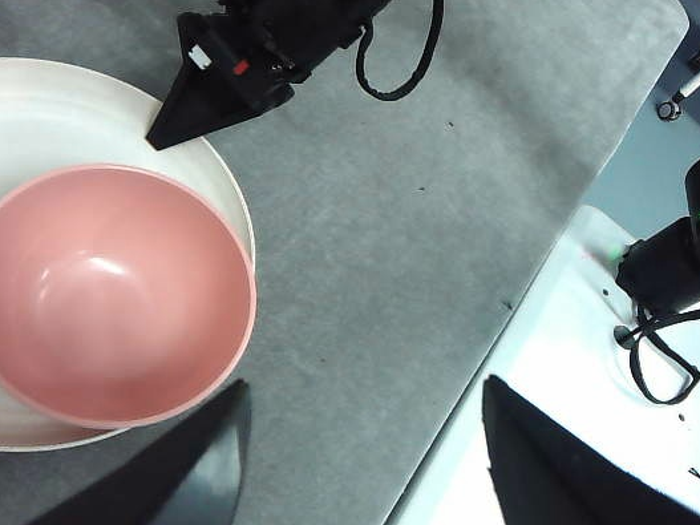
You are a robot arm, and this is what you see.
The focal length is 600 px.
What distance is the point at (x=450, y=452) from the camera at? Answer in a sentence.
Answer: From the lens, the point at (x=450, y=452) is about 362 mm away.
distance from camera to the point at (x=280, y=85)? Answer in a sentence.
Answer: The distance between the lens and the point at (x=280, y=85) is 335 mm.
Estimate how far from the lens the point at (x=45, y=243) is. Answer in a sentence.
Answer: From the viewpoint of this photo, the point at (x=45, y=243) is 292 mm away.
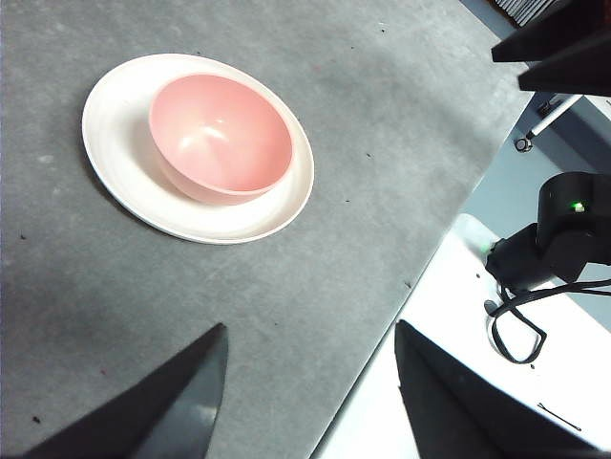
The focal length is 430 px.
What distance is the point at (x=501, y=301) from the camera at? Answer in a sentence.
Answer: From the lens, the point at (x=501, y=301) is about 481 mm away.
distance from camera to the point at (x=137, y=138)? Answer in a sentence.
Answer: The distance between the lens and the point at (x=137, y=138) is 380 mm.
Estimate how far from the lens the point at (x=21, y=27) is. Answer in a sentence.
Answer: From the viewpoint of this photo, the point at (x=21, y=27) is 385 mm away.
